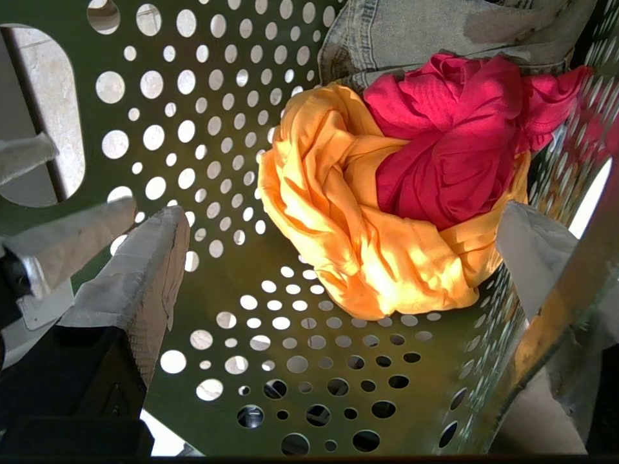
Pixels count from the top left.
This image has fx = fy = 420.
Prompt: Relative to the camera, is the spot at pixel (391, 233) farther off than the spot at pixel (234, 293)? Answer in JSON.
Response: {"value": false}

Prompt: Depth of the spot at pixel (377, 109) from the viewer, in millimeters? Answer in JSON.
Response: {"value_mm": 343}

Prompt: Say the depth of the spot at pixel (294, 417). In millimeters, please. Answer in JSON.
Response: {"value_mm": 308}

